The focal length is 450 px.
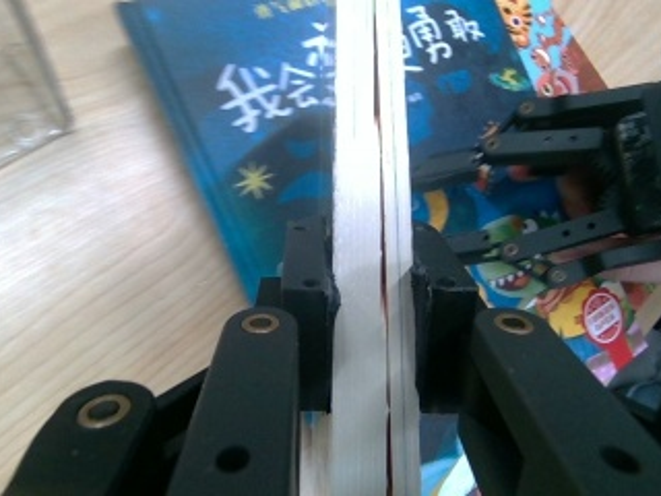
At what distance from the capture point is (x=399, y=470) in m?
0.083

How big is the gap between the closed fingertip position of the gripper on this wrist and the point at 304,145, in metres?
0.127

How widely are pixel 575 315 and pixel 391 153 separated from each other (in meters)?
0.224

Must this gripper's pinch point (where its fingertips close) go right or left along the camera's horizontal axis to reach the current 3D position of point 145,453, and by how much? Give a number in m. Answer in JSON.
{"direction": "left", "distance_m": 0.029}

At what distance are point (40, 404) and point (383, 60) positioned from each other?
203mm

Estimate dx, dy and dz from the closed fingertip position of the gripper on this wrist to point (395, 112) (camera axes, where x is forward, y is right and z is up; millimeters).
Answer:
(0, 10, 36)

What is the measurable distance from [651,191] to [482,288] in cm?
9.1

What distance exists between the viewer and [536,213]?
0.272 meters

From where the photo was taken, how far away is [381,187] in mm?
100

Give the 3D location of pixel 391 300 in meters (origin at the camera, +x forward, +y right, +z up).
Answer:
(0.092, 0.012, -0.011)

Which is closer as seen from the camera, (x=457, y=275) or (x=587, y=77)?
(x=457, y=275)

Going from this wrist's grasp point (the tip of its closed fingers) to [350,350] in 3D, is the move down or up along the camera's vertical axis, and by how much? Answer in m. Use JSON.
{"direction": "down", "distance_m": 0.018}

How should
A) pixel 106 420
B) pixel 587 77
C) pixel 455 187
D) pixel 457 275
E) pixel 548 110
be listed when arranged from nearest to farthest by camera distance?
pixel 106 420, pixel 457 275, pixel 548 110, pixel 455 187, pixel 587 77

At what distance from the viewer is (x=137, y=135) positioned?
8.83 inches

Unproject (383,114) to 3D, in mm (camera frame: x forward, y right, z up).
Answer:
(110, 13, 33)

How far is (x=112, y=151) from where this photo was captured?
0.219m

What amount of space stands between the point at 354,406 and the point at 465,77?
235 mm

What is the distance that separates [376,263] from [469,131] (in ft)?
0.642

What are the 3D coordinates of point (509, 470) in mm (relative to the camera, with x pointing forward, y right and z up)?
(65, 26, -32)

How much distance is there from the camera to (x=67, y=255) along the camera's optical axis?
207 mm

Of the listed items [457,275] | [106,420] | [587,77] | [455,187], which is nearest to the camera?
[106,420]

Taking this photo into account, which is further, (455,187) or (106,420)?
(455,187)

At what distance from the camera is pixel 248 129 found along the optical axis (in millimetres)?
216

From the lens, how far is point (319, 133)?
0.229 metres

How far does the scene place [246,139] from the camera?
0.706ft

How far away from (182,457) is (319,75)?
0.217 metres
